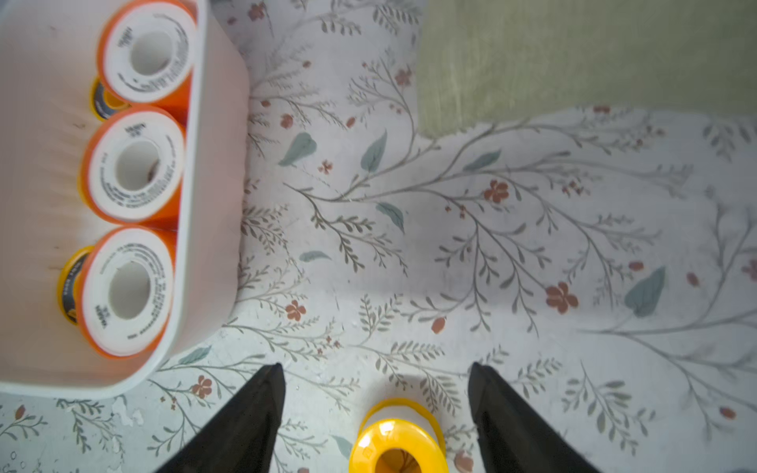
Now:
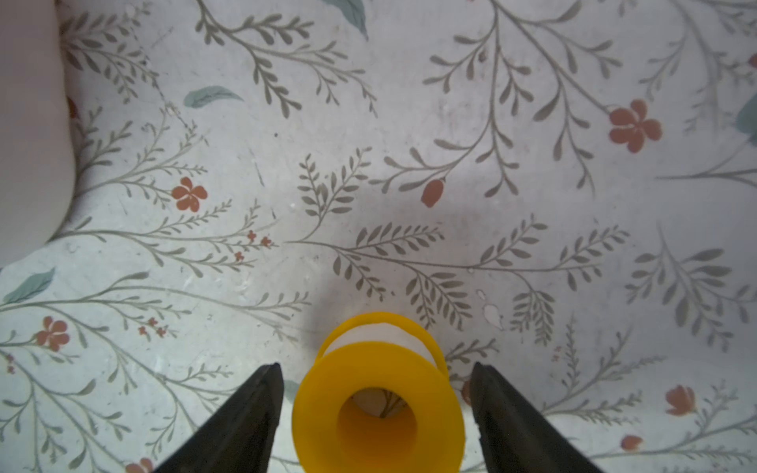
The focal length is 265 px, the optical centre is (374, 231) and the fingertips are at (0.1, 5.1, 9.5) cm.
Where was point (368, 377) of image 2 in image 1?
[394, 441]
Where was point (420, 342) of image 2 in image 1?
[428, 421]
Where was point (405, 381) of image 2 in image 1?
[416, 447]
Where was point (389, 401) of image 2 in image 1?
[406, 461]
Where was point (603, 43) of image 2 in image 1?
[539, 248]
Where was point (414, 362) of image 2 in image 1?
[421, 436]
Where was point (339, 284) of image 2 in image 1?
[378, 376]
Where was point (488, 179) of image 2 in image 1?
[472, 320]
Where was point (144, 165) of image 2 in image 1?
[272, 290]
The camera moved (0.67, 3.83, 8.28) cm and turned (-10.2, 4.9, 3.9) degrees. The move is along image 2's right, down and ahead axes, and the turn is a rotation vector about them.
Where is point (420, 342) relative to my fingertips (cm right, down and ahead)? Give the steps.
Match in image 1: (428, 421)
Lens distortion: small, but non-square pixels can throw off triangulation
Depth ≈ 10.1 cm
Right of the camera ≈ 1.8 cm
Down from the camera ≈ 4.0 cm
Offset = (right, down, depth) − fingertips = (1.8, 4.0, 10.1) − (0.1, 5.1, 9.5) = (1.7, -1.1, 0.6) cm
Would closing now pinch that exact spot? maybe
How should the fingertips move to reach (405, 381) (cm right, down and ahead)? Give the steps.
Match in image 1: (416, 447)
Lens distortion: small
With the camera's turn undone = (416, 447) rotated by (10.2, -4.9, -3.9) degrees = (401, 374)
Disparity in y = 374 − 381 = -7 px, too small to triangulate
Depth ≈ 7.9 cm
Right of the camera ≈ 0.9 cm
Down from the camera ≈ 4.2 cm
Offset = (right, down, depth) − fingertips = (0.9, 4.2, 7.9) − (0.1, 5.1, 9.5) = (0.8, -0.9, -1.6) cm
Would closing now pinch that exact spot? maybe
